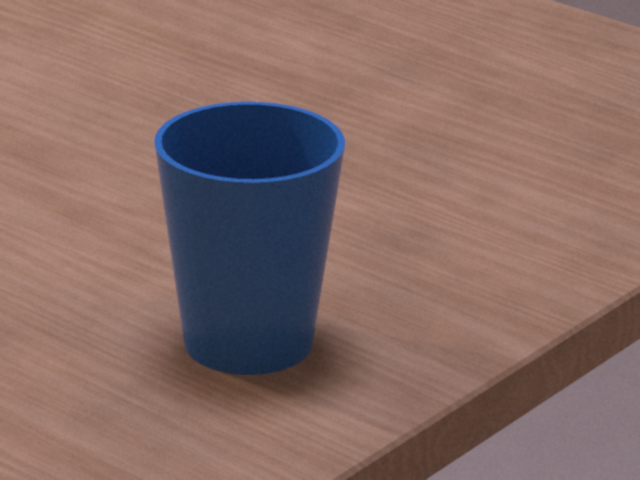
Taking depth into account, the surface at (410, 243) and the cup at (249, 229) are 17.1 cm apart.
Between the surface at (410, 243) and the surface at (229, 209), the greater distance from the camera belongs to the surface at (410, 243).
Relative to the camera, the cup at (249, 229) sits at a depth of 106.6 cm.
